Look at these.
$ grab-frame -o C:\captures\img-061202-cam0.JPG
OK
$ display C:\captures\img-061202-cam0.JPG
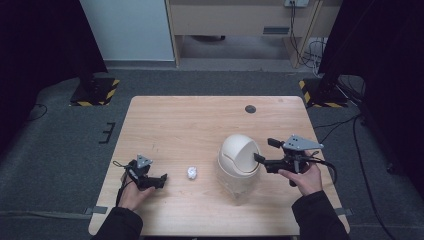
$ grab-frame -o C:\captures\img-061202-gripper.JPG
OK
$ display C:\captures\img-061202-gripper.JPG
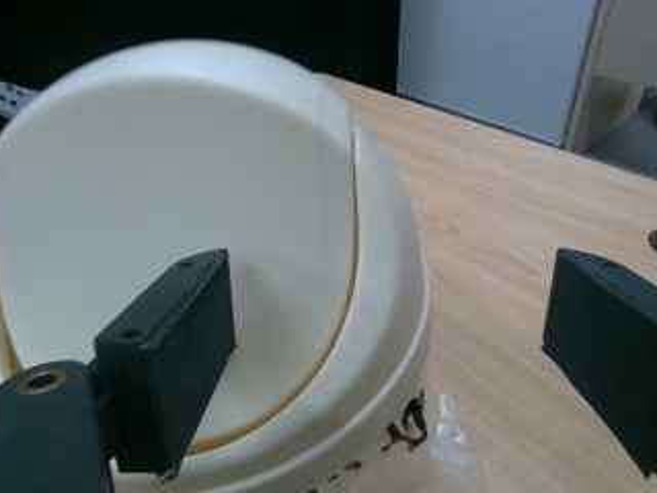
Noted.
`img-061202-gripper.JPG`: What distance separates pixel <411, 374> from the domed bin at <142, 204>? Around 8.6 cm.
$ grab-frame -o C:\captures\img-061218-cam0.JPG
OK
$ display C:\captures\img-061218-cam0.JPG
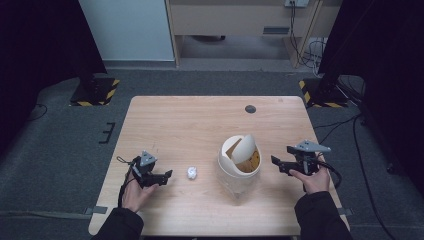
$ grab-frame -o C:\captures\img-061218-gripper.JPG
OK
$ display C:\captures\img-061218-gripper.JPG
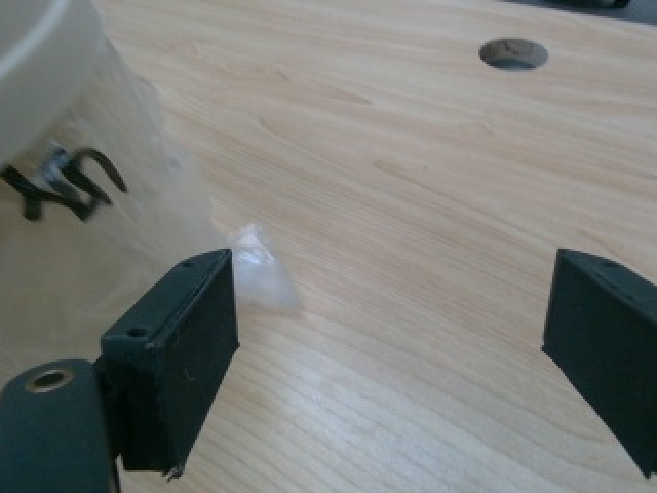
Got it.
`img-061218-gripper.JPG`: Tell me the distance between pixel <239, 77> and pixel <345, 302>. 22.0 cm
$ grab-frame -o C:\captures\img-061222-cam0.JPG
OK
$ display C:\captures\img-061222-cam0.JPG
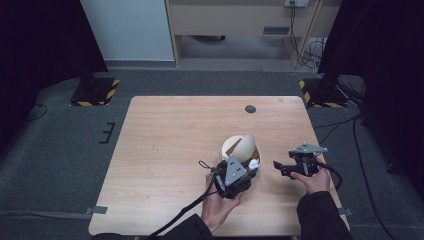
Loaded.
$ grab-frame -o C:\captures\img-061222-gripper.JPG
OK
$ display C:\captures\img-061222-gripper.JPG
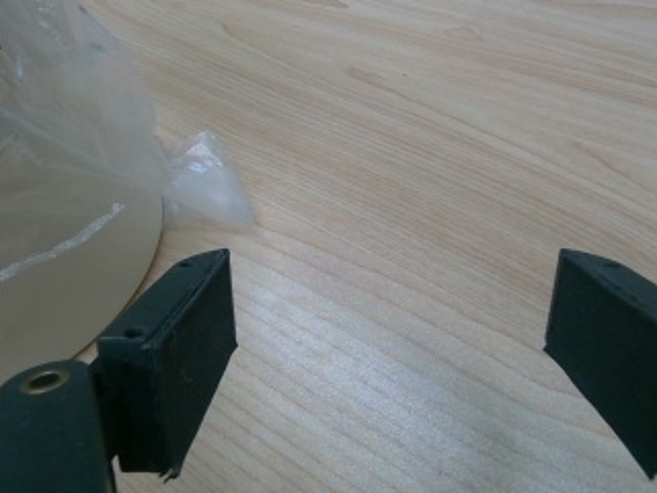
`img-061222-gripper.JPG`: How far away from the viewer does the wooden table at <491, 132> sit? Approximately 19.5 cm.
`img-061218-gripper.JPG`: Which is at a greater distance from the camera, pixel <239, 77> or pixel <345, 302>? My answer is pixel <239, 77>.
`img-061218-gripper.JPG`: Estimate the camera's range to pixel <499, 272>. Estimated at 20.1 cm.
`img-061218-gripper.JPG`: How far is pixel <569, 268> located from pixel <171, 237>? 11.6 cm
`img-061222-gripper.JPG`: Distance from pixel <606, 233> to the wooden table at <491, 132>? About 6.5 cm, straight-line.
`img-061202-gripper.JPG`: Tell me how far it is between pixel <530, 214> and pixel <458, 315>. roughly 13.6 cm
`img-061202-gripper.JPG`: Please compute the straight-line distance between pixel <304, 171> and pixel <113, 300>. Just about 5.8 cm.
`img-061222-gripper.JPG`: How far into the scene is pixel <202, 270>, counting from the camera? Estimated at 8.9 cm.
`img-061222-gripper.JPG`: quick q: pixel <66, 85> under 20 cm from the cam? yes
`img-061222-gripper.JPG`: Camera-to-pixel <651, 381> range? Pixel <651, 381> sits about 6.7 cm away.
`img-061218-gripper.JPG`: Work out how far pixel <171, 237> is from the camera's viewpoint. About 14.7 cm from the camera.
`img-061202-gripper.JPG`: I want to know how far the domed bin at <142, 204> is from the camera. Roughly 12.4 cm.
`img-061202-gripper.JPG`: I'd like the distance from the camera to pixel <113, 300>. I'd say 11.6 cm.
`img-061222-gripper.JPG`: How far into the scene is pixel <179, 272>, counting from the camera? It's 8.8 cm away.
